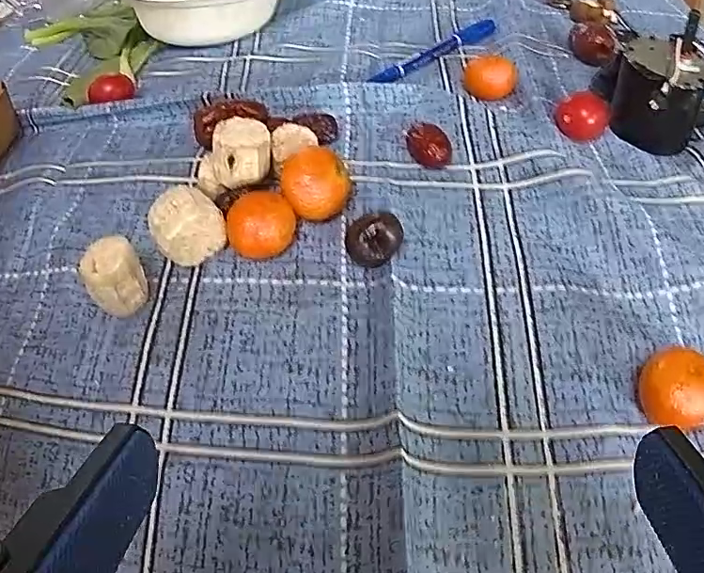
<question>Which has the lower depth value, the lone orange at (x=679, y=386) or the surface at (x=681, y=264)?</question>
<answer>the lone orange at (x=679, y=386)</answer>
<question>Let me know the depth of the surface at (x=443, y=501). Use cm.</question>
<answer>19.5 cm</answer>
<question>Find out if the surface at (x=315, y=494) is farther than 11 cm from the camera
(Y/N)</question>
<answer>Y</answer>
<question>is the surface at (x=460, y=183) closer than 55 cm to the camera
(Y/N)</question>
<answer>Y</answer>
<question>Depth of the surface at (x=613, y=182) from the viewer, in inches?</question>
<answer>11.5 in</answer>
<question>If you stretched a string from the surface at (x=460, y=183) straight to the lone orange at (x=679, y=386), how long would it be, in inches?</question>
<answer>6.3 in</answer>
